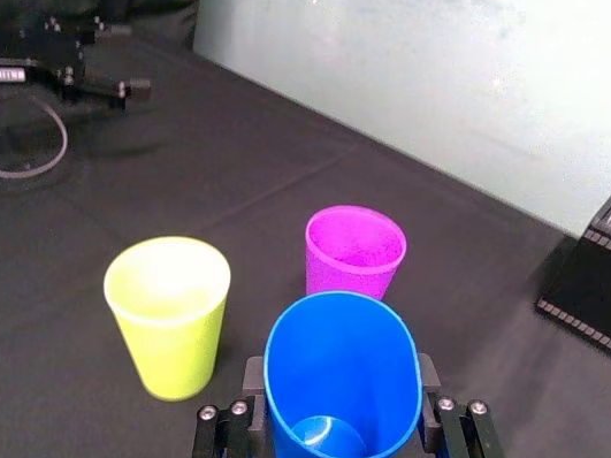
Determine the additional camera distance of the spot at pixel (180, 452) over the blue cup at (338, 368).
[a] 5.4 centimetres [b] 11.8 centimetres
[a] 5.4 centimetres
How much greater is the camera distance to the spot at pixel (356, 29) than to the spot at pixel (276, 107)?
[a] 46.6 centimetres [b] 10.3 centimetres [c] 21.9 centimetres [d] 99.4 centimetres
[c] 21.9 centimetres
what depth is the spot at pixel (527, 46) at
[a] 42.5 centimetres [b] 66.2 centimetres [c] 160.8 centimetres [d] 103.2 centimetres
[b] 66.2 centimetres
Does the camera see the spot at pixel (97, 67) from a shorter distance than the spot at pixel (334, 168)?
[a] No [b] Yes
[a] No
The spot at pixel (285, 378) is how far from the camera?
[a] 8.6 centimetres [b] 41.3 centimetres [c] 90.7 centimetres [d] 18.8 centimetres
[d] 18.8 centimetres
